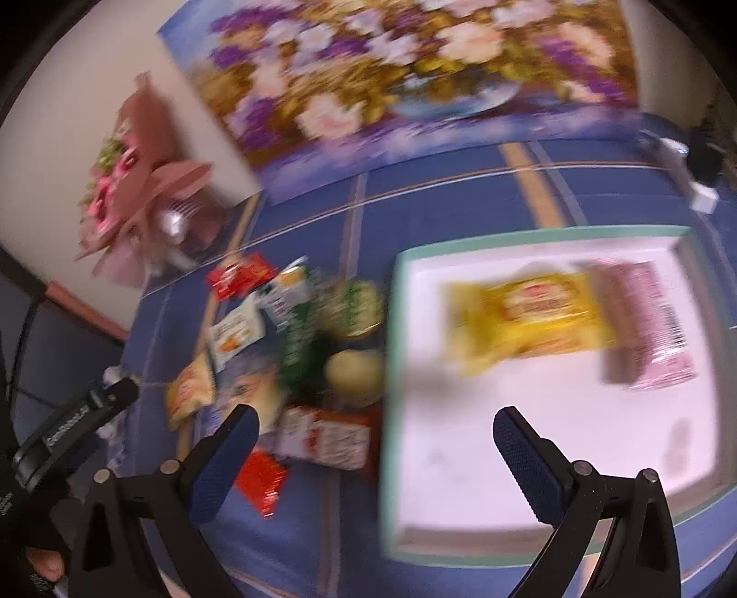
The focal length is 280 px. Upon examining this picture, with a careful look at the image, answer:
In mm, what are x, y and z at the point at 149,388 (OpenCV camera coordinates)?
(-389, 114, 371)

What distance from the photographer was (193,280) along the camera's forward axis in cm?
43.8

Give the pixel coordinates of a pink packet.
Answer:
[645, 322]

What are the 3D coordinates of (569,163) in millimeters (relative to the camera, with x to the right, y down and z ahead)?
(230, -188, 232)

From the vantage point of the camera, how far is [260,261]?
1.121 feet

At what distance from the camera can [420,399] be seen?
0.200 m

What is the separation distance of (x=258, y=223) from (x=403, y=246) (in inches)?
10.91

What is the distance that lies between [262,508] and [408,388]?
0.171 metres

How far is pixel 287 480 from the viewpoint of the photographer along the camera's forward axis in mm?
213

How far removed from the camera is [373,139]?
1.024 feet

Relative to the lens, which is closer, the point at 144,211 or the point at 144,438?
the point at 144,211

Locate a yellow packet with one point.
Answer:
(529, 318)

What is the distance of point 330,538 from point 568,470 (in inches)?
7.75

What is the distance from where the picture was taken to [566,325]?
137 millimetres

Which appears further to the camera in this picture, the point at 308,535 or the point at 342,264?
the point at 342,264

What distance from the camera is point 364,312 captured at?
0.228 meters

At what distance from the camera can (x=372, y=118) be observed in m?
0.287

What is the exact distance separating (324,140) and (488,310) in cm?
31.4

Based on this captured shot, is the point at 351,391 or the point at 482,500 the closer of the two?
the point at 482,500
